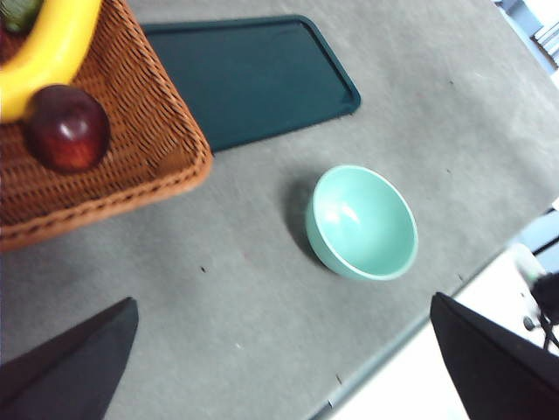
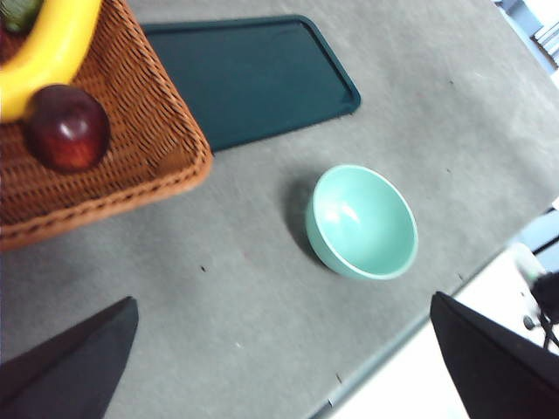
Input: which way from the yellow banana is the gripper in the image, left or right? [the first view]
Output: right
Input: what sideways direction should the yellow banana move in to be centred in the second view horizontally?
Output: right
